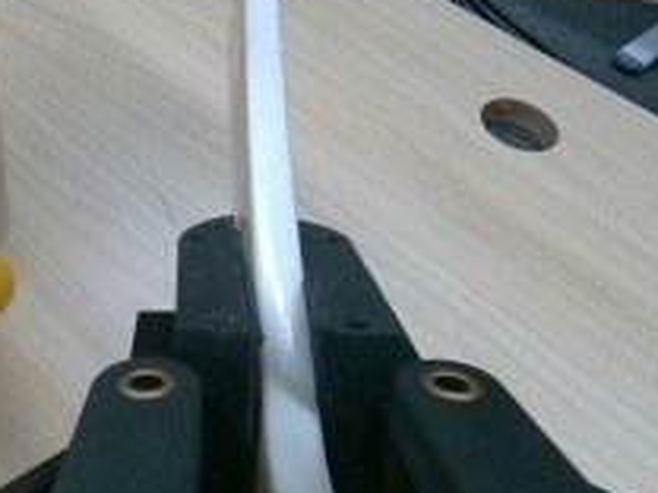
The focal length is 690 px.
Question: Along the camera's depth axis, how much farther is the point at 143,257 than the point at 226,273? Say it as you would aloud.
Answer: ten inches

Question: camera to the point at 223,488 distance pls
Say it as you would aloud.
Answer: three inches

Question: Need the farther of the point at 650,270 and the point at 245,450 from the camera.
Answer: the point at 650,270

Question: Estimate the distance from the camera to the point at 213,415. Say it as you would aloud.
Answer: three inches

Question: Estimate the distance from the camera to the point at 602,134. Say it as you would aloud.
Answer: nineteen inches

